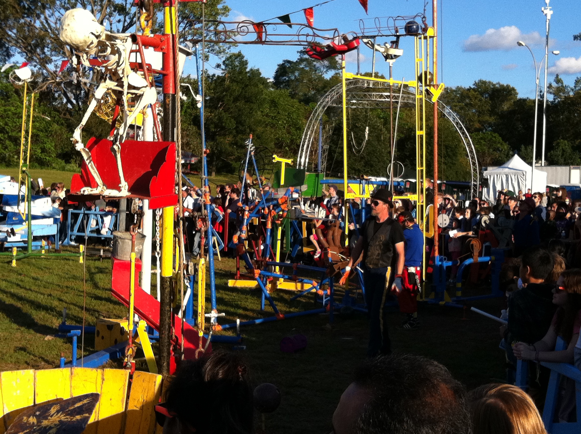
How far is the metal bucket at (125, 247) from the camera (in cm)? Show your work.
Endpoints: (112, 243), (143, 243)
Real span ≈ 26.8 cm
Apparent span = 143 - 112 = 31 px
Focal length ≈ 610 px
Distance from the camera = focal length · real span / apparent span = 610 · 26.8 / 31 = 527.4 cm
